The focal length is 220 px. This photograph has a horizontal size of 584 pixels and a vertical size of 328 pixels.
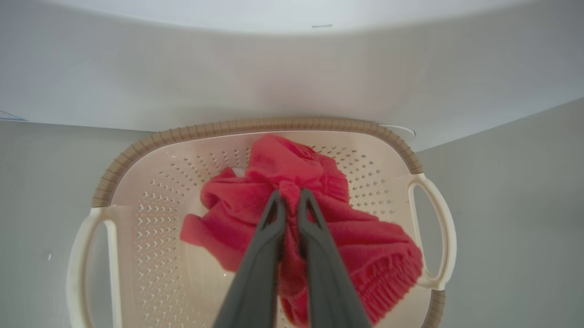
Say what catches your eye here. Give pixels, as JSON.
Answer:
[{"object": "red garment", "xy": [365, 246]}, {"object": "basket", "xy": [255, 124]}]

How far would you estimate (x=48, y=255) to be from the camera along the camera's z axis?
6.26 inches

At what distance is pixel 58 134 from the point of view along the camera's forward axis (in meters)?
0.17

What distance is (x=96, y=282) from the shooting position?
7.95 inches

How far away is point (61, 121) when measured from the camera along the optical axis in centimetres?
17.1

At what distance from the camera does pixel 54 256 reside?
0.539 feet

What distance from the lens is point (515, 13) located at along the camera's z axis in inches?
5.30

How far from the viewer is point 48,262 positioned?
15.8cm
